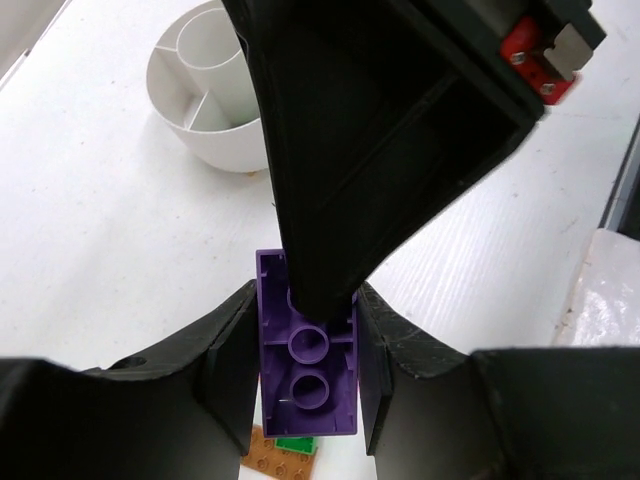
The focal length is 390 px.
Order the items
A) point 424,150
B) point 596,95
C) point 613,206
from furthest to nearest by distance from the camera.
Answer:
point 596,95 → point 613,206 → point 424,150

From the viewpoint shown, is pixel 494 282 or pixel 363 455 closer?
pixel 363 455

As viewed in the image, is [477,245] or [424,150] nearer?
[424,150]

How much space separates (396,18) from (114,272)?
1.314ft

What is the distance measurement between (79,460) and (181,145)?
43.3 centimetres

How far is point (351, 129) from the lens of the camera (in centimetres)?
9.8

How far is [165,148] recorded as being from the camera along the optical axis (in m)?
0.435

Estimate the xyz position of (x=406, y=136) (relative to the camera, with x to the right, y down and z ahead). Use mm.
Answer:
(21, -28, 99)

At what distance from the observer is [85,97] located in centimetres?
47.7

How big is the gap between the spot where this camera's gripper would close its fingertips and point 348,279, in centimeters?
3.3

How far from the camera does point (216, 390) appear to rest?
0.082 metres

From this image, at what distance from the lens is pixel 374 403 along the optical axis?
79 millimetres

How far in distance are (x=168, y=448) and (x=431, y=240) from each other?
0.327m

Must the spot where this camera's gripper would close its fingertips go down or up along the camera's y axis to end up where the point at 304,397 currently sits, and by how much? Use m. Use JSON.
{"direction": "down", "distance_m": 0.034}

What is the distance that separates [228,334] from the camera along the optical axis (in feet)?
0.305

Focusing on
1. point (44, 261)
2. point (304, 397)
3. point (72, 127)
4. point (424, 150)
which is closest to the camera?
point (424, 150)

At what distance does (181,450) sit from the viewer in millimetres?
67

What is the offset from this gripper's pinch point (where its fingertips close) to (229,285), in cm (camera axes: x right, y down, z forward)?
(-8.4, 2.2, 22.8)

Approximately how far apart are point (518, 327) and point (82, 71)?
0.576 metres

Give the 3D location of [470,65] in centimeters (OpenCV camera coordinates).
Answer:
(3.1, -3.8, 8.1)

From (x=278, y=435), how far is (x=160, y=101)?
0.321 meters

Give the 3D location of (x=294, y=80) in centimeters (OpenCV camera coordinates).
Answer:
(-0.7, -3.8, 9.1)

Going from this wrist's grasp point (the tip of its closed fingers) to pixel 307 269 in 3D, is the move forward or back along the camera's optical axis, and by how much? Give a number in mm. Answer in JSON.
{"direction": "back", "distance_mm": 33}

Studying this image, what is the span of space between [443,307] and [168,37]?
0.352 metres

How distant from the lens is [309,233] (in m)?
0.111

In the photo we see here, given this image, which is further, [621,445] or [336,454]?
[336,454]

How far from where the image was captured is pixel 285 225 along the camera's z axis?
4.31 inches
